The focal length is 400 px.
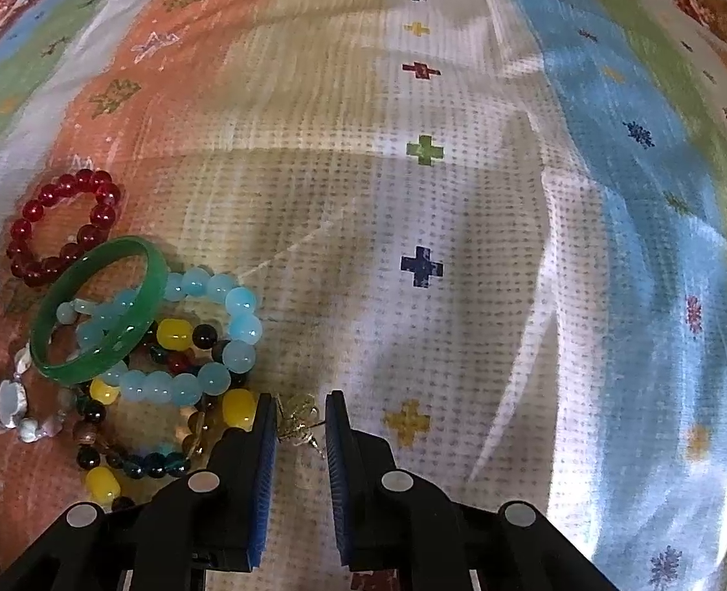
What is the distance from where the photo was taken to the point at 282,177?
16.5 centimetres

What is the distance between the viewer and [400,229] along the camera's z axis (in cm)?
15.4

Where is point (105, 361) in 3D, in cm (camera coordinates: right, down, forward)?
(-8.9, 2.3, 11.6)

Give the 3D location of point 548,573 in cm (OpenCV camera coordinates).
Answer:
(3.2, 4.4, 4.8)

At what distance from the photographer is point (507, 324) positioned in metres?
0.138

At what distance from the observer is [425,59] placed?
0.198 metres

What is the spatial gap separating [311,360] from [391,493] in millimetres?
73

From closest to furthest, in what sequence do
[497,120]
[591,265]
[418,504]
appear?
[418,504]
[591,265]
[497,120]

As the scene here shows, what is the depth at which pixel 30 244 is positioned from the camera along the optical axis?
0.158 m

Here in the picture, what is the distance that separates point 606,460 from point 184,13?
0.383 metres

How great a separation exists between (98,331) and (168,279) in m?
0.036

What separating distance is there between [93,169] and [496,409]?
0.227m

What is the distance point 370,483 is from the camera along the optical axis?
0.075m

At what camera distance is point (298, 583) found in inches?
4.21

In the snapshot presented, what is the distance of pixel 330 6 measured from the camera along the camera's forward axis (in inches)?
8.86

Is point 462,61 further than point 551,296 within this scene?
Yes

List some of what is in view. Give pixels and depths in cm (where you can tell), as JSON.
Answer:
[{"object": "small gold ornament", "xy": [301, 406], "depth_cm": 13.0}, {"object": "red bracelet", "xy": [74, 184]}, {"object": "green bangle", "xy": [94, 364]}]

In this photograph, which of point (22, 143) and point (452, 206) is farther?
point (22, 143)
